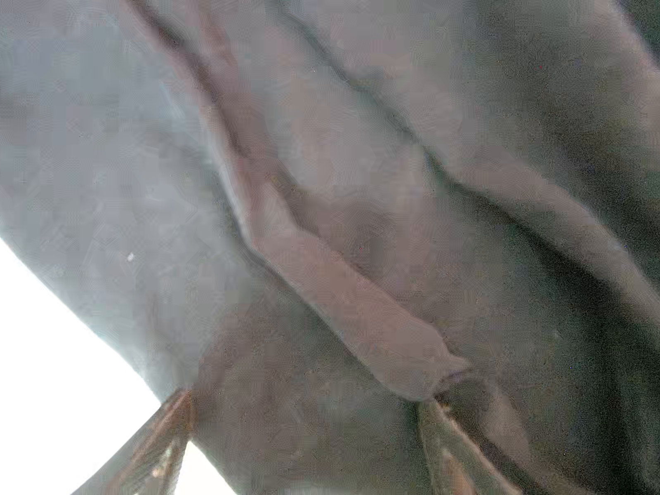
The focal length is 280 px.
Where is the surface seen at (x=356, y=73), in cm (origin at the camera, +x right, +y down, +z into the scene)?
(0.9, -5.8, 10.0)

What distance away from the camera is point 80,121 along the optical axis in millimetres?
100

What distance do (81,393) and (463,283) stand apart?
15.3 centimetres

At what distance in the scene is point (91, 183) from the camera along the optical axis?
0.10 metres

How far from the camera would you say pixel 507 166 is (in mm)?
99

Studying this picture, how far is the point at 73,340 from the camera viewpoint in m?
0.10

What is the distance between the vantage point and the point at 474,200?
10.3cm

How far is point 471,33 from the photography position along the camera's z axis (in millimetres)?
101

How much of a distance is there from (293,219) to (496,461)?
81 mm

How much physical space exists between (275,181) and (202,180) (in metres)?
0.03

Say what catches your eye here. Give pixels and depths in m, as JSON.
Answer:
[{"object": "shirt", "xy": [349, 214], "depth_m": 0.098}]

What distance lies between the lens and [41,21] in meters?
0.10

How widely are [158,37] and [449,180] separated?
11.9 centimetres

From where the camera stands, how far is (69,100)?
0.10m

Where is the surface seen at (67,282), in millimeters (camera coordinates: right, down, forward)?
(-100, 12, 96)
